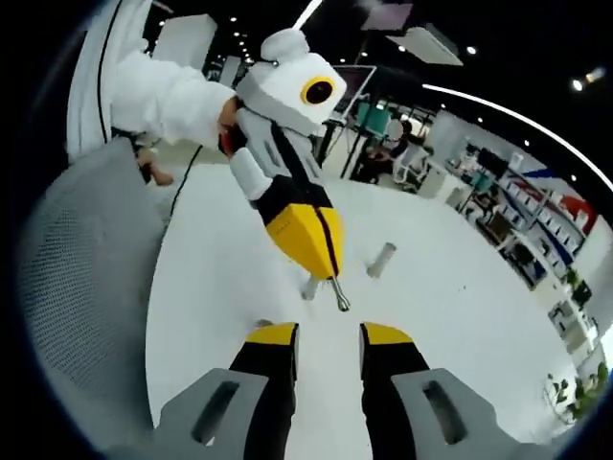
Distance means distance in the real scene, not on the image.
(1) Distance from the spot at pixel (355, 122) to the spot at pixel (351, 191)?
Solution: 158.6 cm
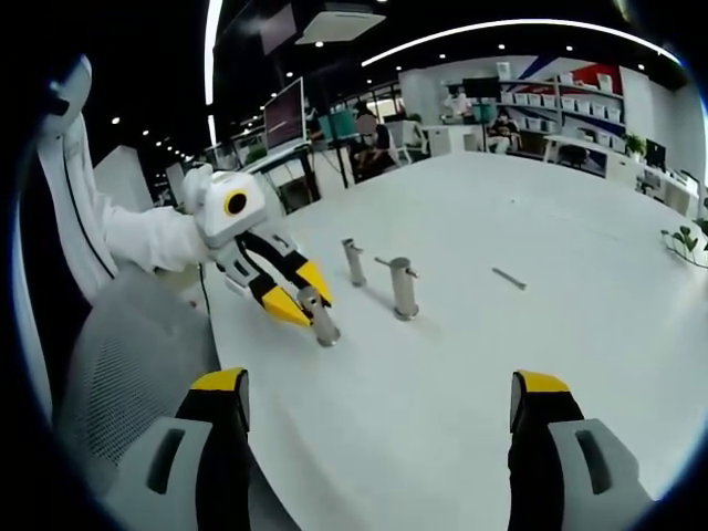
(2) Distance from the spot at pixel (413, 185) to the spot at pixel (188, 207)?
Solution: 55.8 cm
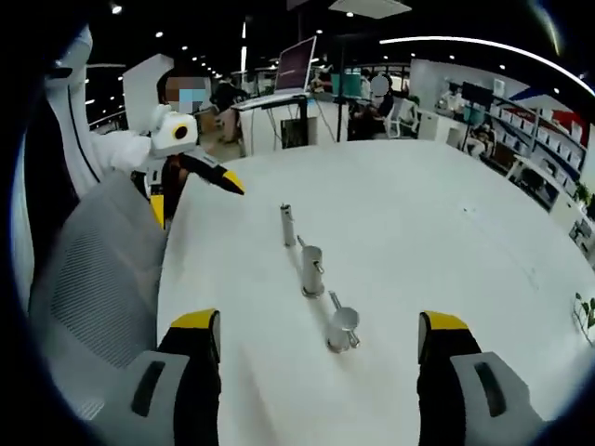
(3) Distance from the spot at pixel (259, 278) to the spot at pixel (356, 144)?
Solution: 59.3 cm
